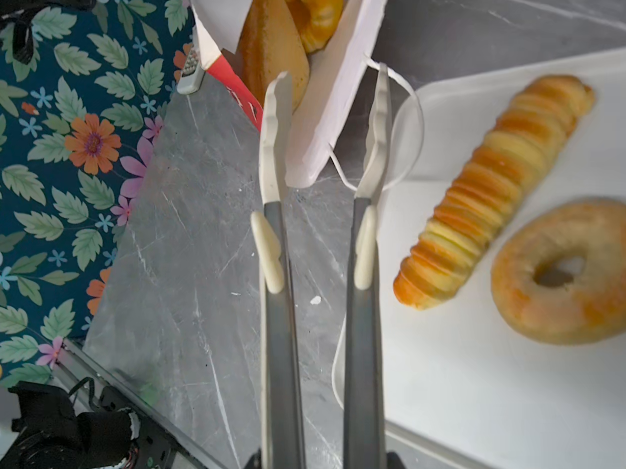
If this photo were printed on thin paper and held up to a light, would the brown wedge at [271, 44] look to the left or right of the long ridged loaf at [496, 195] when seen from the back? right
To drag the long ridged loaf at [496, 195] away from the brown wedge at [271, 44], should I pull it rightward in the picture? yes
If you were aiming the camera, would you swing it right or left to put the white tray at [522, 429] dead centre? right
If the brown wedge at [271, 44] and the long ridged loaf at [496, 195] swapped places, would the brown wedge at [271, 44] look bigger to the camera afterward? yes
